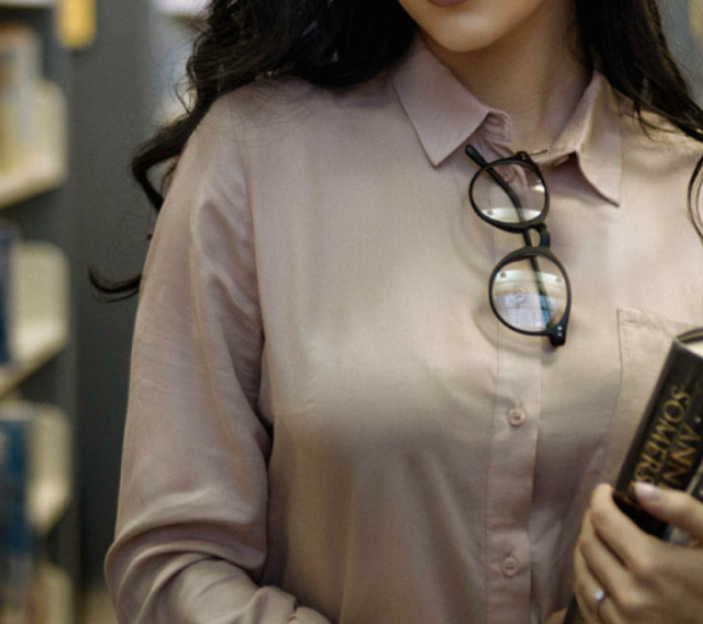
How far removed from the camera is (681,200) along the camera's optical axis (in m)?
1.22

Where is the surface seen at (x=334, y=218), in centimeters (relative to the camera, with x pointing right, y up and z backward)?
(-1, 7, -117)

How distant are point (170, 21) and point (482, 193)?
3742 mm

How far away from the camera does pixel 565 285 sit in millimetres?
1144

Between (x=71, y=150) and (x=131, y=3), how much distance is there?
0.44 m

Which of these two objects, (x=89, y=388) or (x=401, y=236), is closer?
(x=401, y=236)

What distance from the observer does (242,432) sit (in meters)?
1.16

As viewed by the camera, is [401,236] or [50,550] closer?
[401,236]

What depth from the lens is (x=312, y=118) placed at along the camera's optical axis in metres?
1.21

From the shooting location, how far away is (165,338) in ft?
3.81

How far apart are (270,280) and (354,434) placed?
0.42 feet

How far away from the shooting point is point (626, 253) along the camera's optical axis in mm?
1186

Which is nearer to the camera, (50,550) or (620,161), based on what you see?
(620,161)

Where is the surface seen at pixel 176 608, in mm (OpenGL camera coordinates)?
(-123, -210, -1148)

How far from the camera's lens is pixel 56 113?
10.7ft

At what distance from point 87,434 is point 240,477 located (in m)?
3.23

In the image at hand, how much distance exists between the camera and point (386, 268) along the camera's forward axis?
1164 millimetres

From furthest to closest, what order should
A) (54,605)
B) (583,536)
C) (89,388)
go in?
(89,388)
(54,605)
(583,536)

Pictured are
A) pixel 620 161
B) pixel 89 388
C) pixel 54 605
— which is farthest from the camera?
pixel 89 388

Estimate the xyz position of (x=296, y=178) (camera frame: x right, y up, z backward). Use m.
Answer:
(-0.04, 0.10, -1.18)

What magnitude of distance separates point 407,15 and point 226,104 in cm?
18

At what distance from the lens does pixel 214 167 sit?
1.18 meters

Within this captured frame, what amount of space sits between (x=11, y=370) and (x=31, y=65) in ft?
2.07
